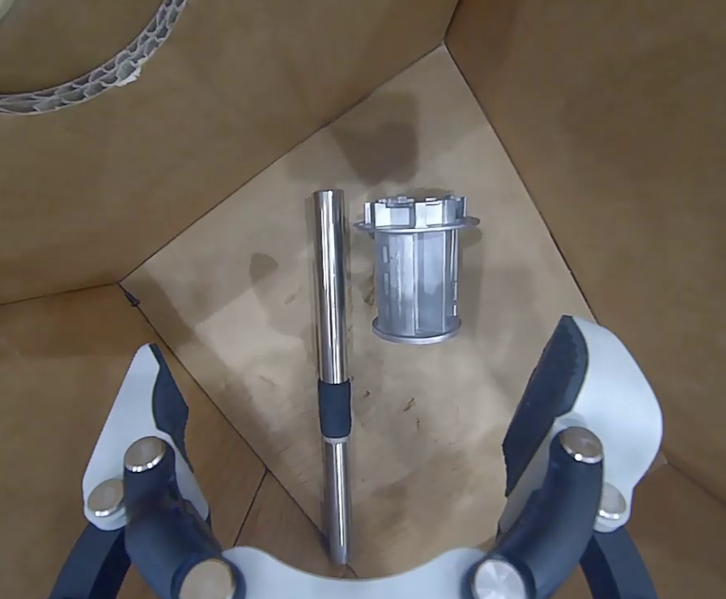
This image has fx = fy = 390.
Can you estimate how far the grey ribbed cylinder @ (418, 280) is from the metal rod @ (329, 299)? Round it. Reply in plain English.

Estimated: 5 centimeters.

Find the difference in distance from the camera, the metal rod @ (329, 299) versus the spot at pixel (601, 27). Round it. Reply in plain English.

About 11 centimeters further away.

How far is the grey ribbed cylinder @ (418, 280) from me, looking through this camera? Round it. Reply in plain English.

18 centimeters, roughly.

